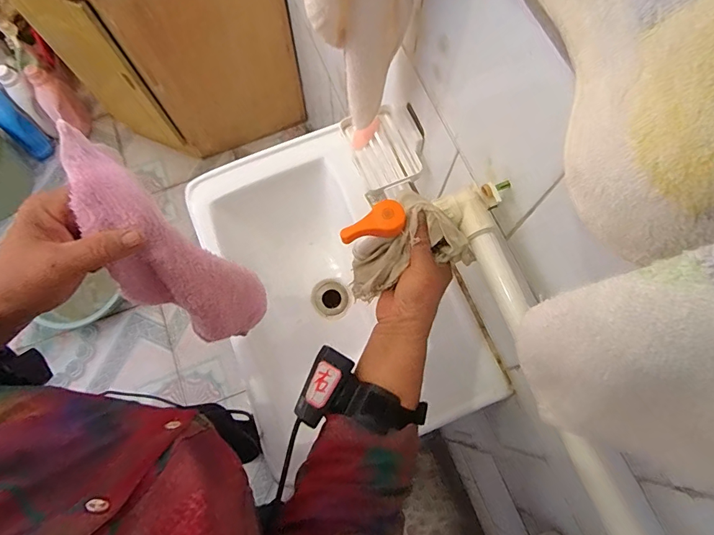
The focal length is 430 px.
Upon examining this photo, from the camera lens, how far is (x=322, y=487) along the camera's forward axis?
355 mm

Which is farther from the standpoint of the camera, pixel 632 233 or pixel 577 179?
pixel 577 179

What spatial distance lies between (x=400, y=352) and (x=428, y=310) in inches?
1.83

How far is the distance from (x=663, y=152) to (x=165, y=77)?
1.406 meters

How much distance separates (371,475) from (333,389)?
7.8 cm

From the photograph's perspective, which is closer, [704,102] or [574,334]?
[704,102]

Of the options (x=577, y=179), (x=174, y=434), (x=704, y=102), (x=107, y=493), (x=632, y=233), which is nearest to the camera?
(x=704, y=102)

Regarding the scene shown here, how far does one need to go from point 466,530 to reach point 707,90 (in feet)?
4.253

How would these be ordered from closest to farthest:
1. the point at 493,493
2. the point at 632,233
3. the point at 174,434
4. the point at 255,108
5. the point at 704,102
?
the point at 704,102
the point at 632,233
the point at 174,434
the point at 493,493
the point at 255,108

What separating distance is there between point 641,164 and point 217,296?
0.352 metres

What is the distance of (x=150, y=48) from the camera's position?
3.847 ft

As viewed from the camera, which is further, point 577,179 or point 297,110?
point 297,110

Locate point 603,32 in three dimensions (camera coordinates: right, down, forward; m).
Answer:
(0.136, -0.129, 0.235)

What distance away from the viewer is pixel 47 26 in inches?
54.29

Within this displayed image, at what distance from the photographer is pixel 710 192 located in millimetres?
160

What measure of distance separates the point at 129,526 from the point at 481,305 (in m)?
0.460

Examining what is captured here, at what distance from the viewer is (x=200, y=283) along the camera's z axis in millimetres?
379

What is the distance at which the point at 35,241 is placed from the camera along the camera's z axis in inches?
11.11

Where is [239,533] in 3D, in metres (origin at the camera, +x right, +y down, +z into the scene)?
(-0.084, 0.189, 0.303)

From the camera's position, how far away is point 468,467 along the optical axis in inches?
43.82

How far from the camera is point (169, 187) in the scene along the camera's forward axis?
1.499m

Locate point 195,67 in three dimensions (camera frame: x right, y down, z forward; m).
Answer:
(-0.479, -0.594, 1.269)

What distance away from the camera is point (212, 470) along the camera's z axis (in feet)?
1.087
